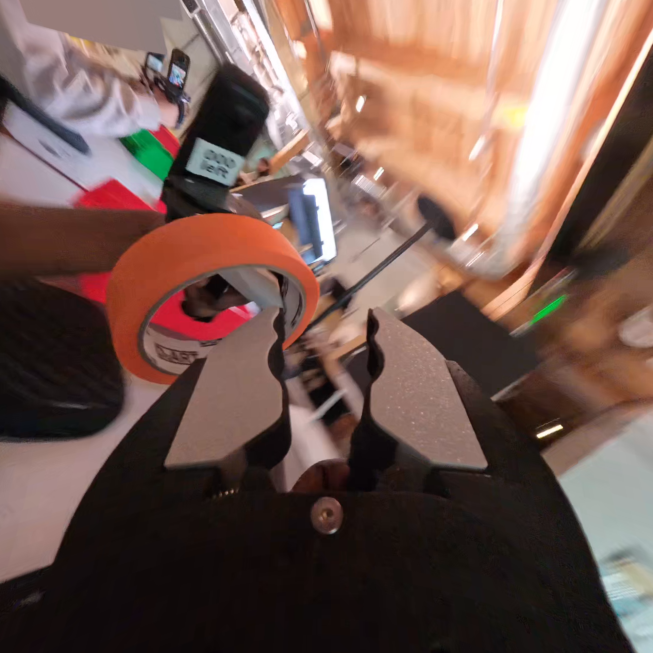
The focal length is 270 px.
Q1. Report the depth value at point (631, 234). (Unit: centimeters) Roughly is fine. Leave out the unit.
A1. 249

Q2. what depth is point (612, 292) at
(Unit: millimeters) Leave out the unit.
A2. 3036

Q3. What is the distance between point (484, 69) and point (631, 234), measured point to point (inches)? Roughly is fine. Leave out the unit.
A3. 78

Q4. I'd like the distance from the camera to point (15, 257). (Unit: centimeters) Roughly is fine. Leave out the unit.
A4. 21

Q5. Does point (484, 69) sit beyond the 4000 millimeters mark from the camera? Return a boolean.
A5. False

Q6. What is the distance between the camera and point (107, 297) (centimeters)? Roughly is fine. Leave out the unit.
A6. 12

